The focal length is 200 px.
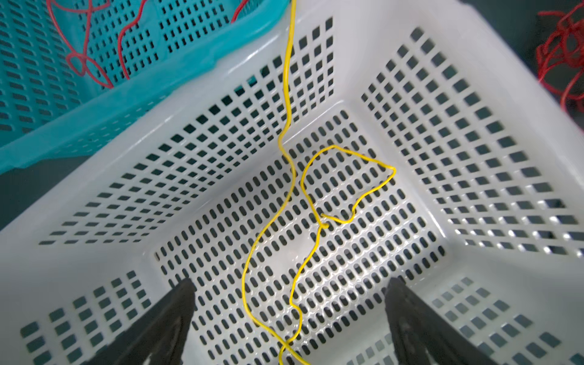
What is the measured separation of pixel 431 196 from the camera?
7.47 inches

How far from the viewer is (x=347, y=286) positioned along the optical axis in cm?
20.4

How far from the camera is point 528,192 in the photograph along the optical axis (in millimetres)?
124

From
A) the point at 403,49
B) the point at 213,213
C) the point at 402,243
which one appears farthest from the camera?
the point at 213,213

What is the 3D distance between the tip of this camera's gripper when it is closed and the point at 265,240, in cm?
12.2

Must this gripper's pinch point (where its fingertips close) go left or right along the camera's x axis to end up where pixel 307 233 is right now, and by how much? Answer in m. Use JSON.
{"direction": "right", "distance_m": 0.020}

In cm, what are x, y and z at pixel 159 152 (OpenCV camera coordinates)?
(-8.8, -1.5, 13.9)

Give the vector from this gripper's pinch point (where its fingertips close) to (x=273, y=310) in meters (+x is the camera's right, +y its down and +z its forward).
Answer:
(-0.015, 0.080, 0.116)

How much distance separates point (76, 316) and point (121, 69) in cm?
23.5

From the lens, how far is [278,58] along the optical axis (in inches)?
5.34

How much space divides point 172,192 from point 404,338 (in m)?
0.187

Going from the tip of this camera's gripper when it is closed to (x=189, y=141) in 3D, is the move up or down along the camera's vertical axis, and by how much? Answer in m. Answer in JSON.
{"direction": "up", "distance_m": 0.073}

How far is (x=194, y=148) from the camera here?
0.535 ft

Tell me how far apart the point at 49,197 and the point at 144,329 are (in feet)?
0.406

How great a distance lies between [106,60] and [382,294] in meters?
0.390

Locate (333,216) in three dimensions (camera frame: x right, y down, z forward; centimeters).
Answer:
(4.6, 3.9, 20.9)

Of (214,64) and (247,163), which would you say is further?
(247,163)

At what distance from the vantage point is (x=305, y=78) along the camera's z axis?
16.5 cm

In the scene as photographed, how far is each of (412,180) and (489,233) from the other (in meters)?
0.066

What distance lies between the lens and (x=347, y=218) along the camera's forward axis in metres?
0.210

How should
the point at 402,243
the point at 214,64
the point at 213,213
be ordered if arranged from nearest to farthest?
the point at 214,64, the point at 402,243, the point at 213,213

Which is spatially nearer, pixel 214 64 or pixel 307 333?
pixel 214 64

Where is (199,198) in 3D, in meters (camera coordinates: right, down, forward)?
(-0.092, 0.022, 0.213)

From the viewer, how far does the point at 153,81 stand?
11.9 cm

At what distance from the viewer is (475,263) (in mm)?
181

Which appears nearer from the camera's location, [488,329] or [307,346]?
[488,329]

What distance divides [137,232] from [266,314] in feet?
0.486
